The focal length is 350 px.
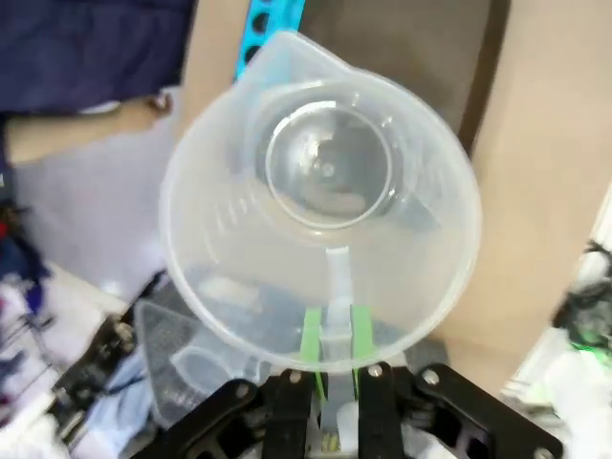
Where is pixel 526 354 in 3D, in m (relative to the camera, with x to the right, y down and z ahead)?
(0.350, 0.191, 0.457)

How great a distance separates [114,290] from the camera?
6.500 ft

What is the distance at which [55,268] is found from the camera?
2.104m

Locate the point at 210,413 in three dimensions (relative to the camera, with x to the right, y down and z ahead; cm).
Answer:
(-2.8, 5.1, 8.8)

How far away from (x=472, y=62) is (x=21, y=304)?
318.8cm

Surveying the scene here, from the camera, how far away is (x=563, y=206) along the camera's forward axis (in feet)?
1.190

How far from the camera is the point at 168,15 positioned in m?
0.408

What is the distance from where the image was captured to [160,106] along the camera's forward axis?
596 mm

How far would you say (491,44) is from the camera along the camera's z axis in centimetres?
29.9

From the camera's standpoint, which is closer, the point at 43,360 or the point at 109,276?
the point at 109,276

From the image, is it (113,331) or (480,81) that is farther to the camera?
(113,331)

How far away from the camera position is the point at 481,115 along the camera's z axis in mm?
325

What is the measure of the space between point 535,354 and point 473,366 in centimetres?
24.6

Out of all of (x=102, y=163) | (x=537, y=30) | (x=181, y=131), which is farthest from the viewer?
(x=102, y=163)

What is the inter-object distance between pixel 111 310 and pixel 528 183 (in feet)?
7.884

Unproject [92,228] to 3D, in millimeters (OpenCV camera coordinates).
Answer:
(-1304, -43, 1820)

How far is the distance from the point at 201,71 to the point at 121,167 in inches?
56.78

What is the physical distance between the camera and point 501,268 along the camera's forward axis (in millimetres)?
417

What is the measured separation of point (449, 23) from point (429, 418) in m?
0.388

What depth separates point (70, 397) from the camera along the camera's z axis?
86.7cm

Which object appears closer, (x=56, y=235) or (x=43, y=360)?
(x=56, y=235)

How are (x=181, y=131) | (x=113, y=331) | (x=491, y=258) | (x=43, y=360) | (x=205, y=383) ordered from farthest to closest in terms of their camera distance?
(x=43, y=360), (x=113, y=331), (x=205, y=383), (x=181, y=131), (x=491, y=258)

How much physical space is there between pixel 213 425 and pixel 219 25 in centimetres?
44.4
